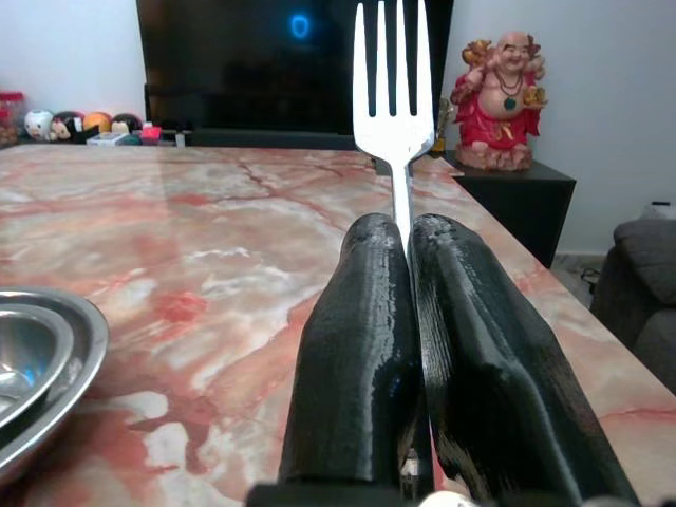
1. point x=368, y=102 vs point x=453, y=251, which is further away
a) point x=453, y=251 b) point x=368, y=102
b) point x=368, y=102
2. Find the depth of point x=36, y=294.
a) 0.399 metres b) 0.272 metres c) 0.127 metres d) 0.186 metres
b) 0.272 metres
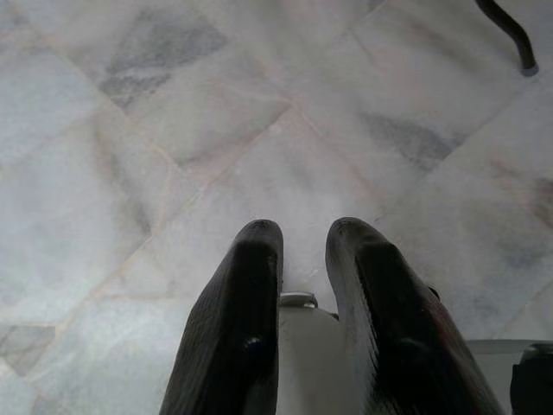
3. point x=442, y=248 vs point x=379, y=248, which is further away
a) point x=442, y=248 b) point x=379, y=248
a) point x=442, y=248
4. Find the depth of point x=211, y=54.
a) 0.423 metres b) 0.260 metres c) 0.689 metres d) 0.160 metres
c) 0.689 metres
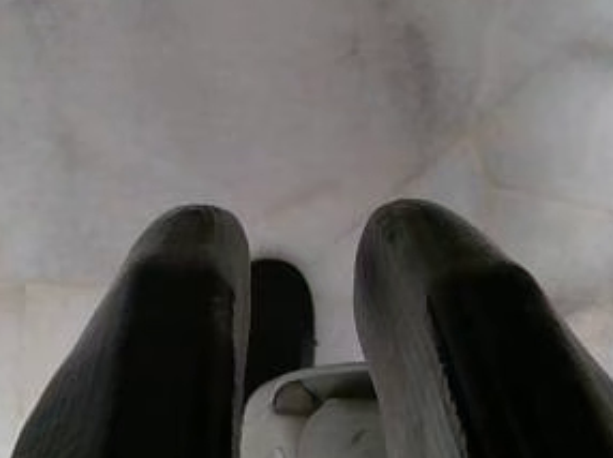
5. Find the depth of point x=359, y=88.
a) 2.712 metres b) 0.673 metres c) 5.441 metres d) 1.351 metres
b) 0.673 metres
